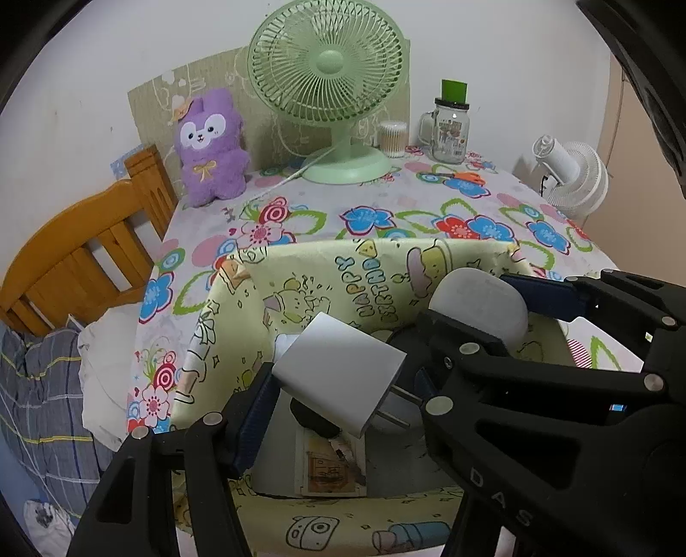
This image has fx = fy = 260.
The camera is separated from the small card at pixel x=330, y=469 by 13 cm.
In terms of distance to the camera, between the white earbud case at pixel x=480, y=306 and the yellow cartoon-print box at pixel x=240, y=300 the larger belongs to the yellow cartoon-print box.
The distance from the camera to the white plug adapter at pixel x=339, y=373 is 10 cm.
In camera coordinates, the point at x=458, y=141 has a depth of 43 cm.
